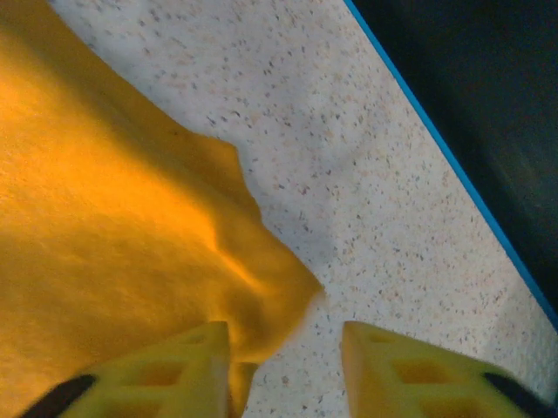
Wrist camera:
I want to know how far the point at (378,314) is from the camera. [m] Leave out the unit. 0.183
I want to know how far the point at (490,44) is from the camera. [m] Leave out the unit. 0.208
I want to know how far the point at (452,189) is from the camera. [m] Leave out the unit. 0.235
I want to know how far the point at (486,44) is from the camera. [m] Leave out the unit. 0.209
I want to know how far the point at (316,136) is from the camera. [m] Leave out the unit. 0.186
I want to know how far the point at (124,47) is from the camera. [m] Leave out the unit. 0.146
